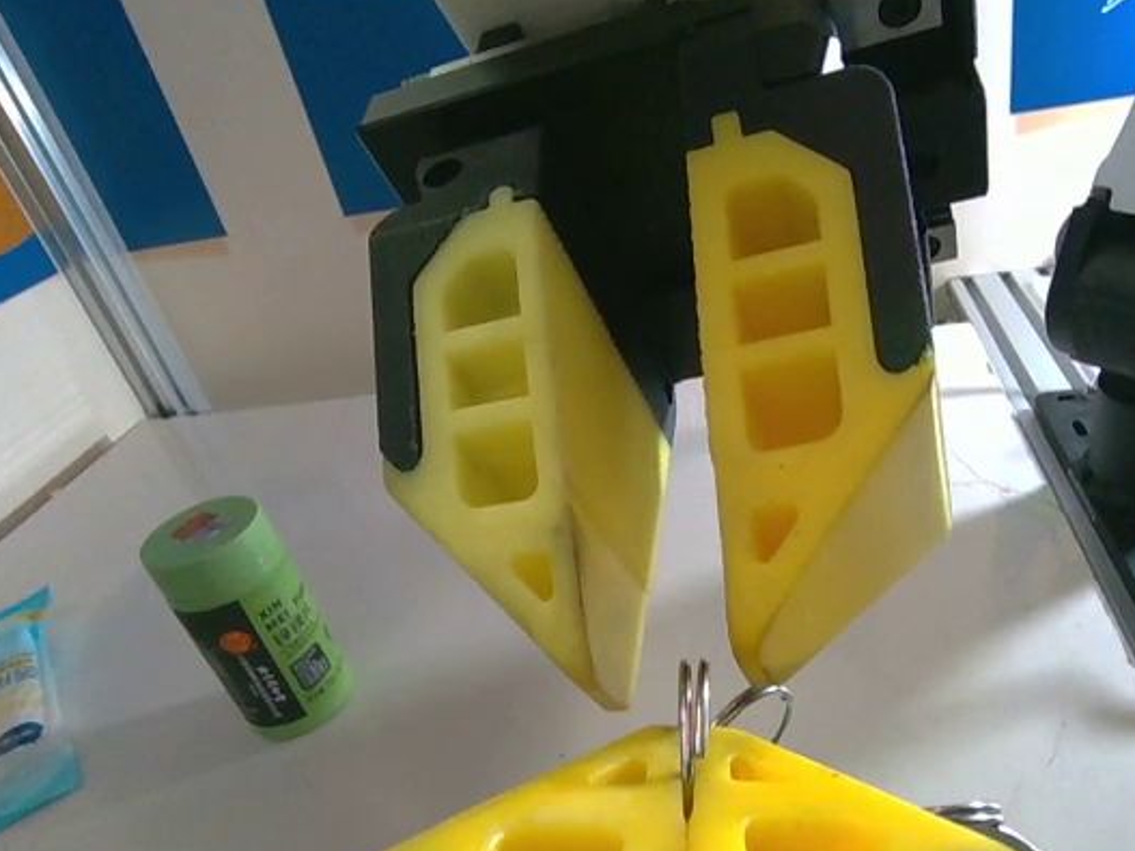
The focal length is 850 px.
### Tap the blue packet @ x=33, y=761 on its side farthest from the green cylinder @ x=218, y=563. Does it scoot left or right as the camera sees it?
right

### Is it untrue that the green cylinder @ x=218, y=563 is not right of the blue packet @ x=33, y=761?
yes

